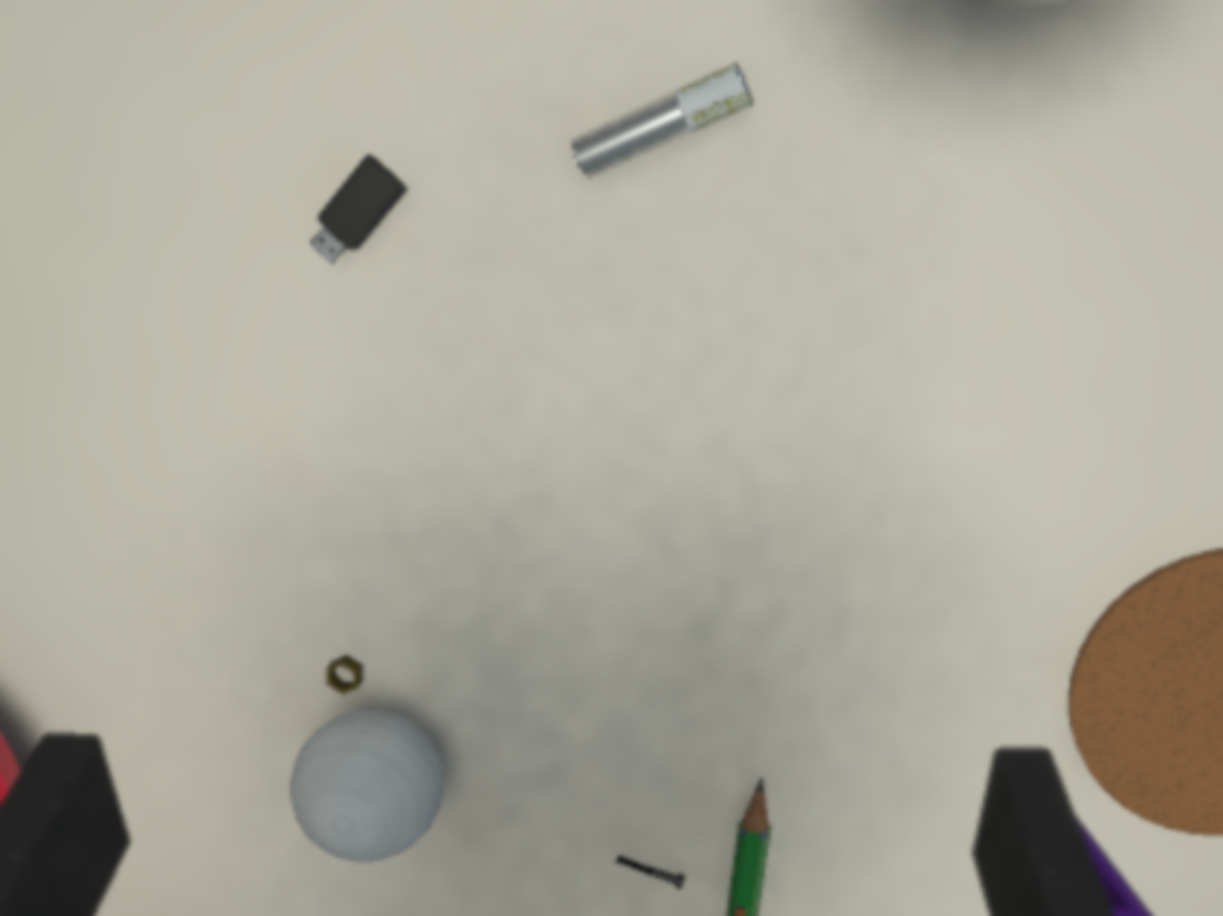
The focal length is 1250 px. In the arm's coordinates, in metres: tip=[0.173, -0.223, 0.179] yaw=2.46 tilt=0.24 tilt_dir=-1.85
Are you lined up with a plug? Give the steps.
Plug: at (357, 210)
Where the gripper would land: (688, 377)
Gap right in the picture ≈ -0.083 m
Gap up in the picture ≈ 0.041 m
Picture right, in the arm's axes = (cos(yaw), sin(yaw)) = (cos(2.46), sin(2.46)) = (-0.777, 0.630)
Picture up, in the arm's axes = (-sin(yaw), cos(yaw)) = (-0.630, -0.777)
Move = gap right × picture right + gap up × picture up = -0.083 × (-0.777, 0.630) + 0.041 × (-0.630, -0.777) = (0.039, -0.084) m
Target = tip + move = (0.173, -0.223) + (0.039, -0.084) = (0.212, -0.307) m
Distance to move = √(0.039² + (-0.084)²) = 0.093 m
Lined up (within 0.02 m)? 0.093 ≥ 0.02, so no
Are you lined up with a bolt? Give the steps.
Bolt: at (653, 871)
Where the gripper would land: (688, 377)
Gap right in the picture ≈ -0.006 m
Gap up in the picture ≈ -0.151 m
Picture right, in the arm's axes = (cos(yaw), sin(yaw)) = (cos(2.46), sin(2.46)) = (-0.777, 0.630)
Picture up, in the arm's axes = (-sin(yaw), cos(yaw)) = (-0.630, -0.777)
Move = gap right × picture right + gap up × picture up = -0.006 × (-0.777, 0.630) + (-0.151) × (-0.630, -0.777) = (0.100, 0.114) m
Target = tip + move = (0.173, -0.223) + (0.100, 0.114) = (0.273, -0.109) m
Distance to move = √(0.100² + 0.114²) = 0.152 m
Lined up (within 0.02 m)? 0.152 ≥ 0.02, so no
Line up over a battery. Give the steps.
Battery: at (662, 120)
Where the gripper would land: (688, 377)
Gap right in the picture ≈ -0.007 m
Gap up in the picture ≈ 0.064 m
Picture right, in the arm's axes = (cos(yaw), sin(yaw)) = (cos(2.46), sin(2.46)) = (-0.777, 0.630)
Picture up, in the arm's axes = (-sin(yaw), cos(yaw)) = (-0.630, -0.777)
Move = gap right × picture right + gap up × picture up = -0.007 × (-0.777, 0.630) + 0.064 × (-0.630, -0.777) = (-0.035, -0.054) m
Target = tip + move = (0.173, -0.223) + (-0.035, -0.054) = (0.138, -0.277) m
Distance to move = √((-0.035)² + (-0.054)²) = 0.064 m
Lined up before the move (within 0.02 m)? 0.064 ≥ 0.02, so no
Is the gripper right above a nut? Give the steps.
Nut: at (340, 682)
Where the gripper would land: (688, 377)
Gap right in the picture ≈ -0.100 m
Gap up in the picture ≈ -0.094 m
Picture right, in the arm's axes = (cos(yaw), sin(yaw)) = (cos(2.46), sin(2.46)) = (-0.777, 0.630)
Picture up, in the arm's axes = (-sin(yaw), cos(yaw)) = (-0.630, -0.777)
Move = gap right × picture right + gap up × picture up = -0.100 × (-0.777, 0.630) + (-0.094) × (-0.630, -0.777) = (0.137, 0.010) m
Target = tip + move = (0.173, -0.223) + (0.137, 0.010) = (0.310, -0.213) m
Distance to move = √(0.137² + 0.010²) = 0.137 m
Lined up (within 0.02 m)? 0.137 ≥ 0.02, so no
